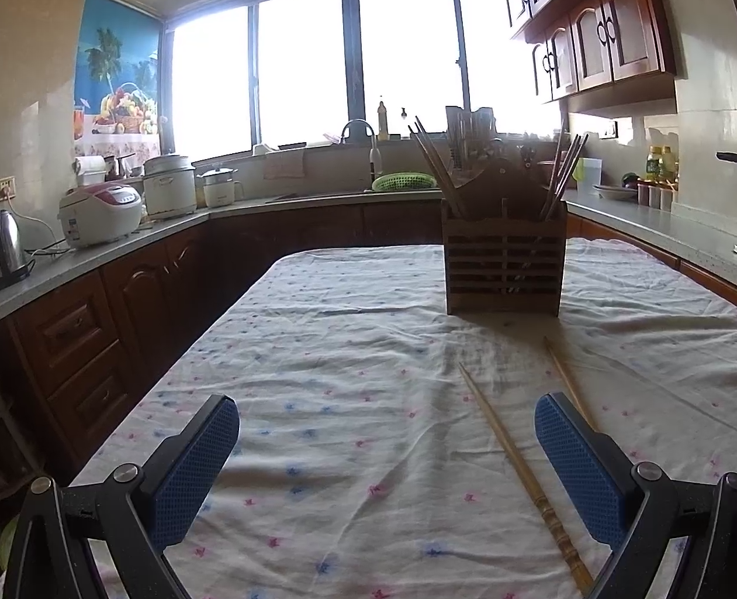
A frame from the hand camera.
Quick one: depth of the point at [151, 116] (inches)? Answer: Somewhere near 72.6 in.
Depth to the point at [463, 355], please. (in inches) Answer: Its depth is about 13.3 in.
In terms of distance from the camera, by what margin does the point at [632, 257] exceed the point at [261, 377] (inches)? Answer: Close to 9.9 in.
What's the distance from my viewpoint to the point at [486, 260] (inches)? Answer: I'd estimate 15.6 in.
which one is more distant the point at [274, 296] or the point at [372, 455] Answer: The point at [274, 296] is the farther one.
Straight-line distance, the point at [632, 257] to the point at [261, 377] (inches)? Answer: It's about 27.4 in.
